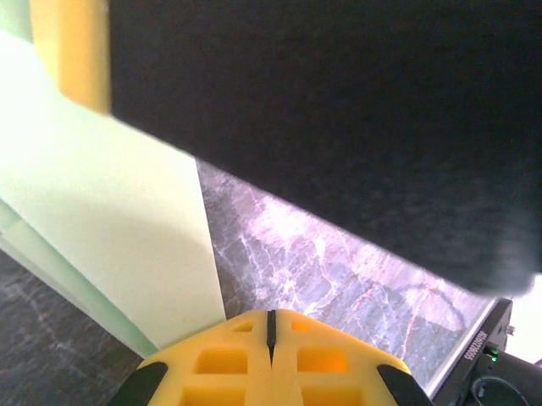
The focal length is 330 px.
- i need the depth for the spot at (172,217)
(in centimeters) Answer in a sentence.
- Its depth is about 7.3cm.
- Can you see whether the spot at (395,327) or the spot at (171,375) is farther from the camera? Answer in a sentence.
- The spot at (395,327) is more distant.
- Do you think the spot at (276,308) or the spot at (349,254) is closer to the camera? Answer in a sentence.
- The spot at (276,308) is in front.
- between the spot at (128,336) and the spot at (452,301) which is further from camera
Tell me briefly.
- the spot at (452,301)
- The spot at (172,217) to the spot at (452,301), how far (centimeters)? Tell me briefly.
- ~23.3cm
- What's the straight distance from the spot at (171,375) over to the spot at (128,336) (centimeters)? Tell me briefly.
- Roughly 1.9cm.
